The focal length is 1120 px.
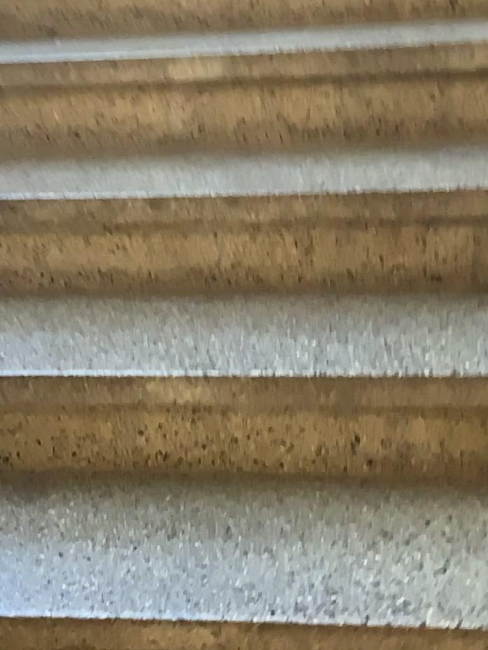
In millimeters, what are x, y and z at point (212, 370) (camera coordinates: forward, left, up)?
(1501, 42, -60)

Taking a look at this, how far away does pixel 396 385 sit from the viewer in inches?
57.8

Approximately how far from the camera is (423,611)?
1.22m

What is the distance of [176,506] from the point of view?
1451 millimetres

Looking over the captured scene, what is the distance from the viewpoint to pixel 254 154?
1.88 m

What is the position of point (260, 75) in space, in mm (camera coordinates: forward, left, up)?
(1957, -28, 435)

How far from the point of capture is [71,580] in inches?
52.0

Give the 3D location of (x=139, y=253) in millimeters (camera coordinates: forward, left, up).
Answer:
(1751, 164, 111)

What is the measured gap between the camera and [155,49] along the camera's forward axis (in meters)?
2.09

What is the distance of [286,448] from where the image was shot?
60.0 inches

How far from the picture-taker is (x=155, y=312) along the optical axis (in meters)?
1.65

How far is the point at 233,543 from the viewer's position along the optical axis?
4.51 ft
